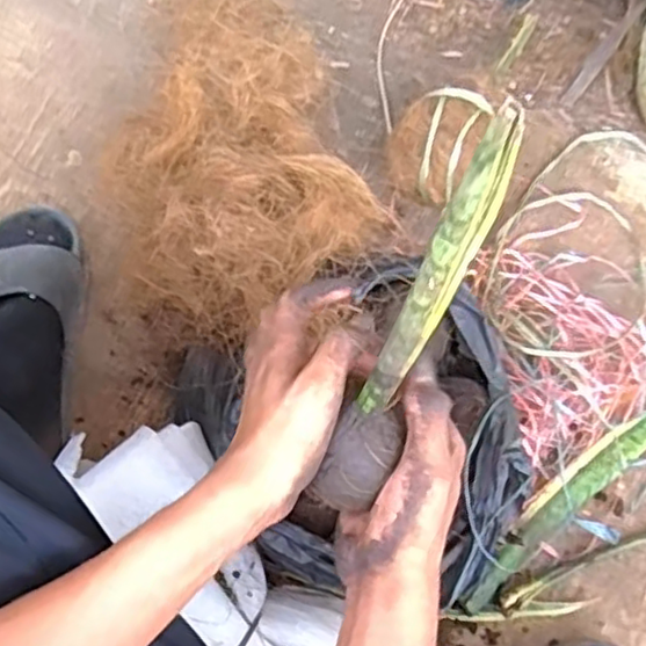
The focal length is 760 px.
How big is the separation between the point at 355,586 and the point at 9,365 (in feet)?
0.961

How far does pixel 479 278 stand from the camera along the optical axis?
75.5cm

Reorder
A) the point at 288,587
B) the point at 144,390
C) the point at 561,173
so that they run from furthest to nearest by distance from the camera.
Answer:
the point at 561,173, the point at 144,390, the point at 288,587

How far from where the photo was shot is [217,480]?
1.202 feet

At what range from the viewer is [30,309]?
23.13 inches

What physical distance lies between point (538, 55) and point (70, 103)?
51.0 centimetres

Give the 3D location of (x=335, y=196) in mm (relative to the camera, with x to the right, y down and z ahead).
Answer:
(5, -88, 586)

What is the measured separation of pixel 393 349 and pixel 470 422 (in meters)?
0.249

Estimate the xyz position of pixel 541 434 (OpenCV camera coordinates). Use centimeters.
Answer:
(18.2, 10.0, 67.6)

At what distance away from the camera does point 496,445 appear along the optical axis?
0.570 meters

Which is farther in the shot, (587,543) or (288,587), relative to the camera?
(587,543)

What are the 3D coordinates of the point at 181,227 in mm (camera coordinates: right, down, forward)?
(-98, -61, 521)

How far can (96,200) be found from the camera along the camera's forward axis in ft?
2.415

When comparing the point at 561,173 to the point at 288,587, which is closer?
the point at 288,587

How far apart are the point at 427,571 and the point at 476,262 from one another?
43.5 centimetres

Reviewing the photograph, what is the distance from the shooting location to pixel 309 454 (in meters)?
0.370

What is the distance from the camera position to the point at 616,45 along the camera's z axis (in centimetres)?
91.5

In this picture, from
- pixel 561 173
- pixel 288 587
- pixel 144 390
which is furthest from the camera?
pixel 561 173

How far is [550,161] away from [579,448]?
11.96 inches

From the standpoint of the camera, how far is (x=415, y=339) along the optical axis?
1.140 feet

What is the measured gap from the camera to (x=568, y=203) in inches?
32.66

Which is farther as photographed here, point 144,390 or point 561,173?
point 561,173

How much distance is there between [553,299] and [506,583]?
0.276 metres
